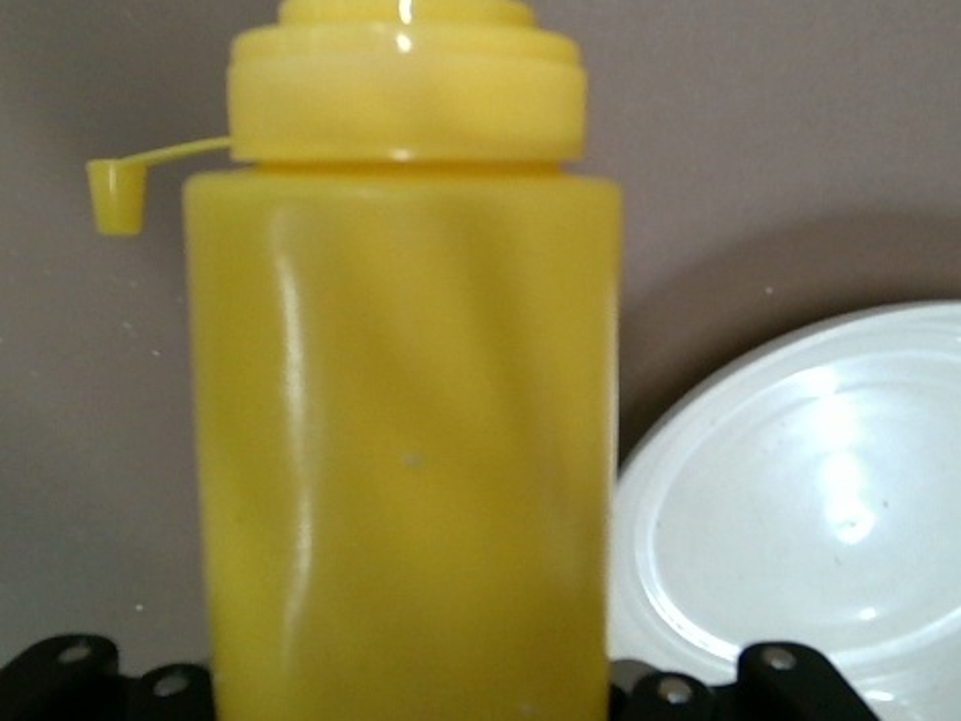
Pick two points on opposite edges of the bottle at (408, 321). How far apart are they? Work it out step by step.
Real size ≈ 4.6 cm
Endpoints: (192, 321), (613, 321)
Size in pixels = 613 - 192 = 421 px
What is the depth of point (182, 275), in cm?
23.8
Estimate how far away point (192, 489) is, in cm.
27.5
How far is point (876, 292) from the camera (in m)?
0.240
